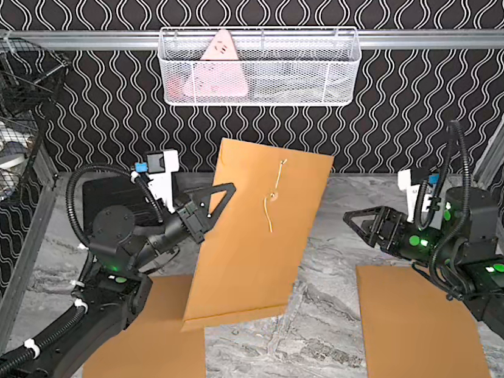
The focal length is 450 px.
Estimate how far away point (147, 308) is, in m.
0.671
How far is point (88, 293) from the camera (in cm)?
61.3
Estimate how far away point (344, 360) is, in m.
0.908
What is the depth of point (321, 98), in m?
0.924
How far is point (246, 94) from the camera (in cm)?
91.4
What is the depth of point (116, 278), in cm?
65.2
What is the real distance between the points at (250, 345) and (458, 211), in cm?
50.3
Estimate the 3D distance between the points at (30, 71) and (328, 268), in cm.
81.0
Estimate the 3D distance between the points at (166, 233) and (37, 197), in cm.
72.2
